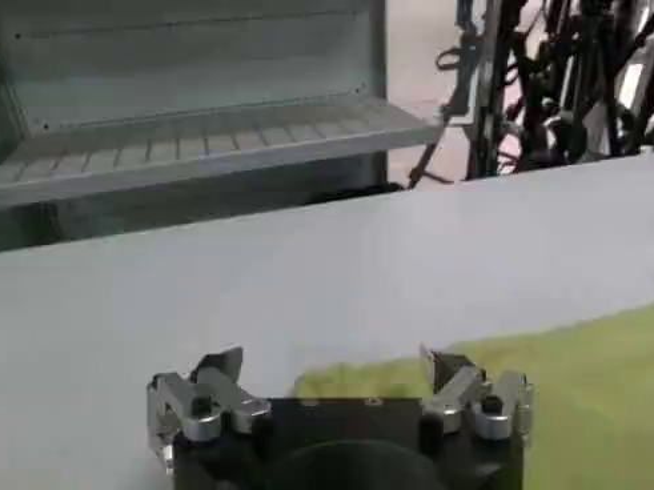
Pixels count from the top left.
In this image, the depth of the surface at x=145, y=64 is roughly 100.1 cm.
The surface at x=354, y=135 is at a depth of 89.0 cm.
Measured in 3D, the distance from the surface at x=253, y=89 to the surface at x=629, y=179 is 86.4 cm.
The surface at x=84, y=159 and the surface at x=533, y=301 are 83.1 cm apart.
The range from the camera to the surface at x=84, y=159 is 82.7 cm.
